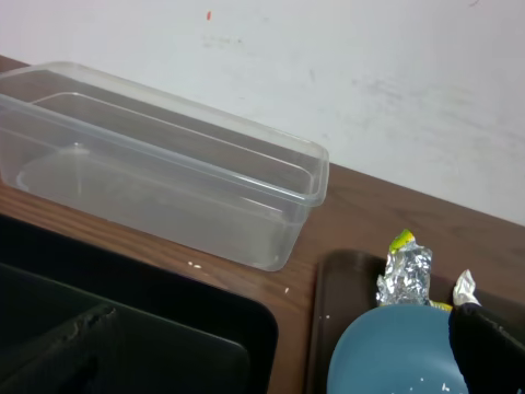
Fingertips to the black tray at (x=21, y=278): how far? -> 265 mm
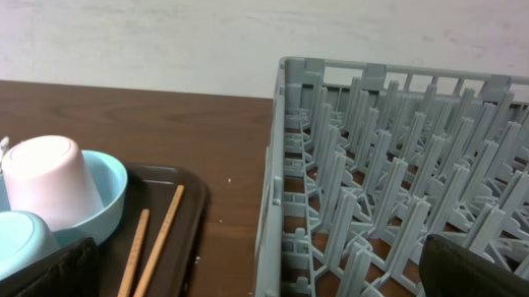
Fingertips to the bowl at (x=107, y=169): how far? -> 280 mm
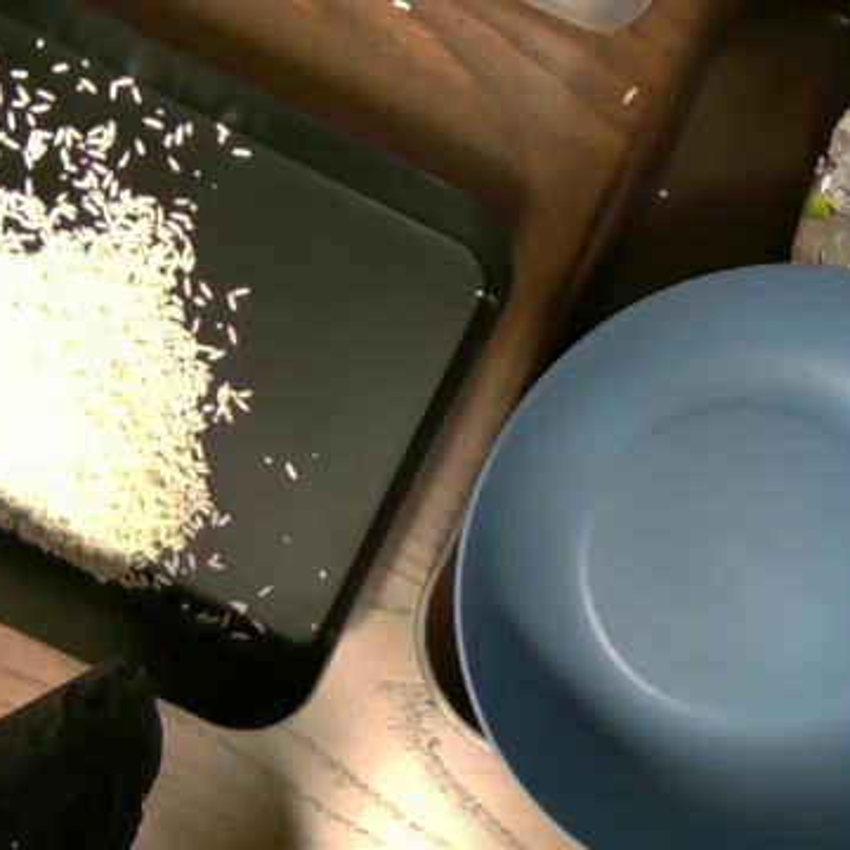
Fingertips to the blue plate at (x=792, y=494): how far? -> 209 mm
